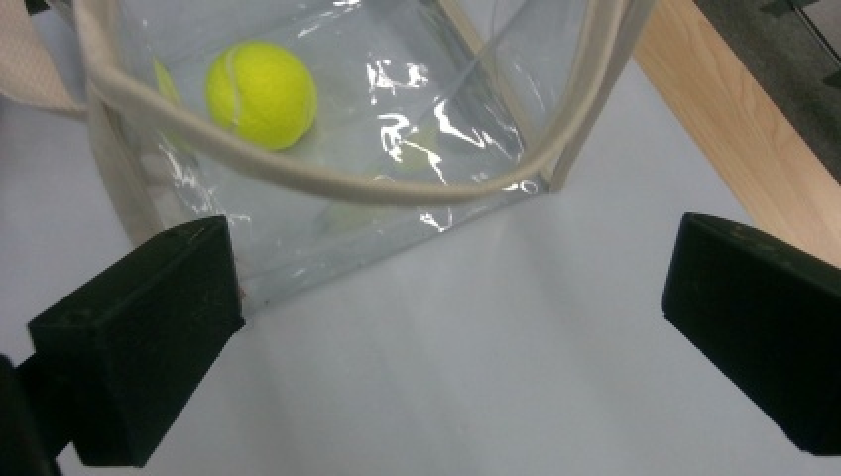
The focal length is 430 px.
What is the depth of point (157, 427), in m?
0.062
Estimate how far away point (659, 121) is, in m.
0.319
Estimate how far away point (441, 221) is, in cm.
29.5
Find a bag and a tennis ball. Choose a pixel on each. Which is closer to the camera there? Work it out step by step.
Bag: pixel (465, 84), depth ≈ 32.0 cm
Tennis ball: pixel (260, 94), depth ≈ 25.5 cm
Depths: 25.5 < 32.0
Closer to the camera: tennis ball
